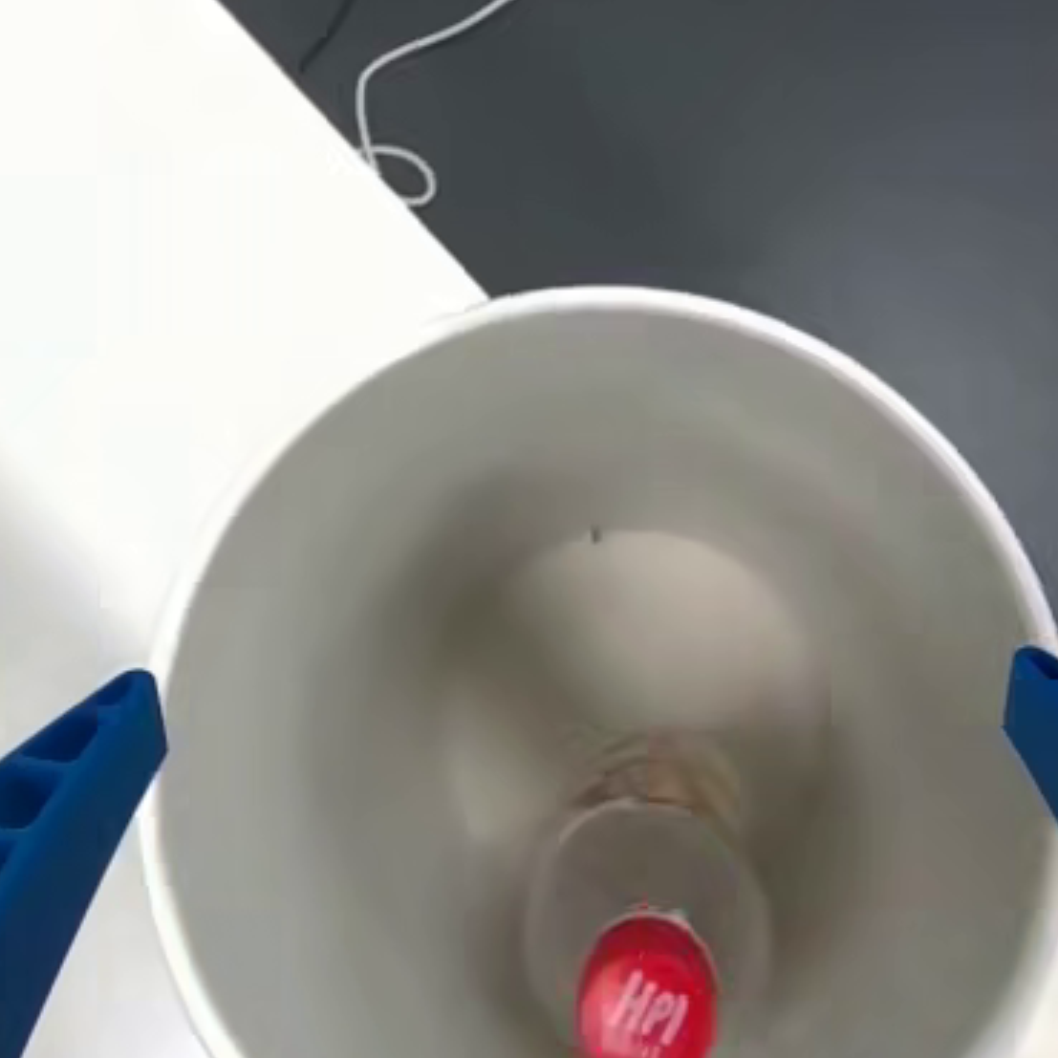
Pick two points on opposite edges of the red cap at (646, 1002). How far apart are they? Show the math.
Physical size: about 2.8 cm
Opposite edges: (580, 1002), (715, 1002)
Size in the image = 715 - 580 = 135 px
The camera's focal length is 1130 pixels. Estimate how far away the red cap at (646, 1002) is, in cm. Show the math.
Distance from the camera = focal length * physical size / size in the image = 1130 * 2.8 / 135 = 23.4 cm
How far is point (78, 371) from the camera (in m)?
0.534
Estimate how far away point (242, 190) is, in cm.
55.4
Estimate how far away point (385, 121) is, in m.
1.404
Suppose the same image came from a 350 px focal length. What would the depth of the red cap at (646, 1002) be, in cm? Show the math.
Distance from the camera = focal length * physical size / size in the image = 350 * 2.8 / 135 = 7.3 cm
